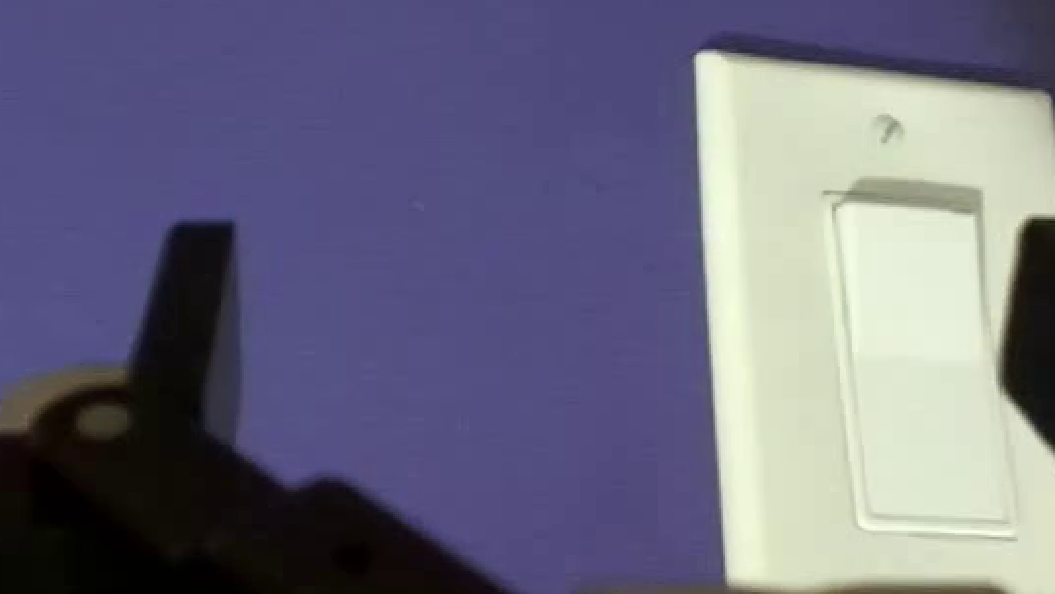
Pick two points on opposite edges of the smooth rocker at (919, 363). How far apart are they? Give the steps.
True size ≈ 6.3 cm
Edges: (901, 200), (938, 532)
Apparent size = √((938 - 901)² + (532 - 200)²) = 334 px
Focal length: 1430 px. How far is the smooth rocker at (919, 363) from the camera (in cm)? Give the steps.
Distance from the camera = focal length · true size / apparent size = 1430 · 6.3 / 334 = 27.0 cm
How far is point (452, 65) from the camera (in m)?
0.283
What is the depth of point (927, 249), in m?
0.284
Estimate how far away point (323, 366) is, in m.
0.259
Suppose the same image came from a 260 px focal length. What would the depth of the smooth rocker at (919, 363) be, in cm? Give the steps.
Distance from the camera = focal length · true size / apparent size = 260 · 6.3 / 334 = 4.9 cm
